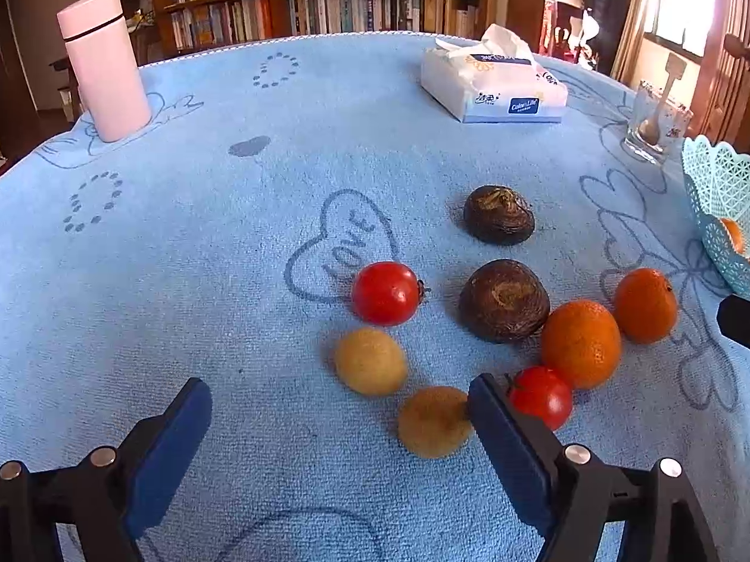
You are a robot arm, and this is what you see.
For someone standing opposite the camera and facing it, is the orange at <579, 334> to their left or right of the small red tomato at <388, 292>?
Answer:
Left.
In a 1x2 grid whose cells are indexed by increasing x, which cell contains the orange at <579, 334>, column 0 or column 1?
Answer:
Column 1.
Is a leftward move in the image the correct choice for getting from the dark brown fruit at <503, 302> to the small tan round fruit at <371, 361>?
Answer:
Yes.
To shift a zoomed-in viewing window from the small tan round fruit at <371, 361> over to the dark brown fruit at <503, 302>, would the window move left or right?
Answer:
Right.
